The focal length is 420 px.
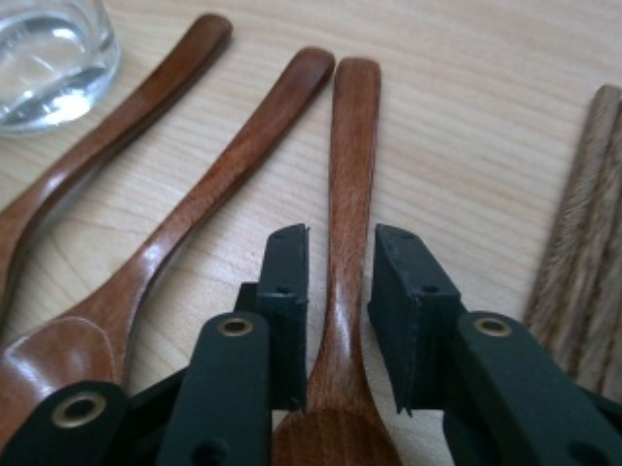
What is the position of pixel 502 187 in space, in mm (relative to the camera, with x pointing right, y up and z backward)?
(60, 14, -134)

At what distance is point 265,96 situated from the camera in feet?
0.489

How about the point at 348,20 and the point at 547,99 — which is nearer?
the point at 547,99

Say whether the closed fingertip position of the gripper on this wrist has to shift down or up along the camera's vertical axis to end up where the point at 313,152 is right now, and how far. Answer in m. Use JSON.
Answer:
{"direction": "up", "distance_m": 0.034}

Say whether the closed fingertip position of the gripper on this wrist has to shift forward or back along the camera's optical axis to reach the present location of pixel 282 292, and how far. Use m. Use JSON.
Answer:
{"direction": "back", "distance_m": 0.039}

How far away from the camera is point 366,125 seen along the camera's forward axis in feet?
0.449

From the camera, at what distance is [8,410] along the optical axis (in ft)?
0.312

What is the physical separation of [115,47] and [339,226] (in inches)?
4.98

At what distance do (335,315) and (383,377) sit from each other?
1.7 centimetres

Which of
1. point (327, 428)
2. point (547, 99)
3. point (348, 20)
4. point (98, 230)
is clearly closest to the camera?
point (327, 428)

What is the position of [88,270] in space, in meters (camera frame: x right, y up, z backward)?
(-0.066, -0.011, -0.124)

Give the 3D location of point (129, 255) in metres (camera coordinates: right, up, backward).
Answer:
(-0.055, -0.007, -0.126)

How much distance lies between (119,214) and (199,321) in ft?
0.150

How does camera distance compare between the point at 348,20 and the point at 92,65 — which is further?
the point at 348,20

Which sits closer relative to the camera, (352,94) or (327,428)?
(327,428)

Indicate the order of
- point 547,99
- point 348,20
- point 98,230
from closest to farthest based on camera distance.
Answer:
point 98,230
point 547,99
point 348,20

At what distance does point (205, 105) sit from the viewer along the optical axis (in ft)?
0.503

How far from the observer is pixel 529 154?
140 mm

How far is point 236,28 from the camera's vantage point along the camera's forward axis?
0.173m

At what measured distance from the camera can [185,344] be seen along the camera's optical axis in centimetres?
11.3

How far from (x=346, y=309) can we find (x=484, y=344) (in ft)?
0.110

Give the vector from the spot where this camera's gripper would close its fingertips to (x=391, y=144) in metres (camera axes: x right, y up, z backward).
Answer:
(0.020, 0.036, -0.030)

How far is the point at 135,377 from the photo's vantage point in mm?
110

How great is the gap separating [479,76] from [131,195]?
131mm

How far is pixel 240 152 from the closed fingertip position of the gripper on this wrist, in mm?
50

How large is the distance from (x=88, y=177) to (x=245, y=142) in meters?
0.054

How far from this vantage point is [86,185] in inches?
5.44
